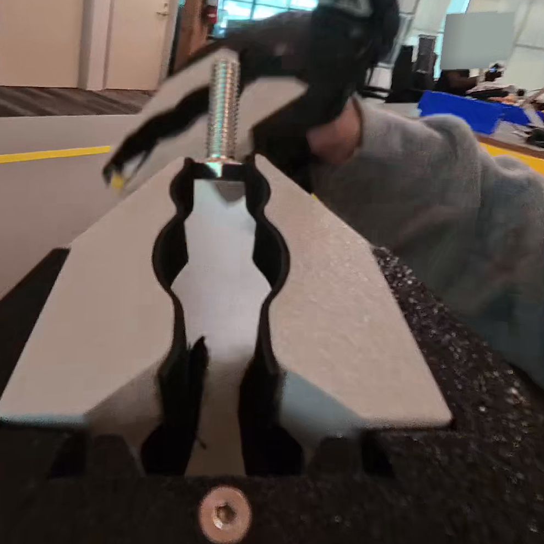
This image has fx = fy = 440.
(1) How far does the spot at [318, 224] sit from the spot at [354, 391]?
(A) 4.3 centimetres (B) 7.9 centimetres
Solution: A
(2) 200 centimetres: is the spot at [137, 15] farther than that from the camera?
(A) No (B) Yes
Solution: B
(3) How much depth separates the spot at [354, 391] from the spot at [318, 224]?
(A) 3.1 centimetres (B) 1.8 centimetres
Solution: A
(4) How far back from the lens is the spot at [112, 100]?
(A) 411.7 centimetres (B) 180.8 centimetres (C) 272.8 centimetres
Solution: A
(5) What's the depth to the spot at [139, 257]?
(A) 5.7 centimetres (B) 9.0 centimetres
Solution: B
